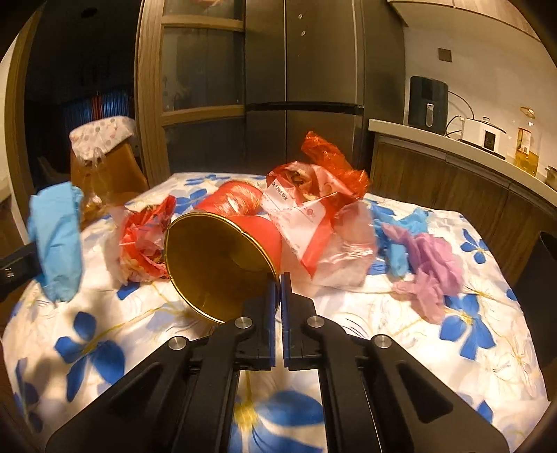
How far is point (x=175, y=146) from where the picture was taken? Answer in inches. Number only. 39.6
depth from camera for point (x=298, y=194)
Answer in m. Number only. 0.224
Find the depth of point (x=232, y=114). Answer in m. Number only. 1.130
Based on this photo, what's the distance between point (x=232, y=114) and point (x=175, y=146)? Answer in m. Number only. 0.387
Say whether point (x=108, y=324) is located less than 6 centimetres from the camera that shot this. No.
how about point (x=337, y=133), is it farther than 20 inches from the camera Yes.
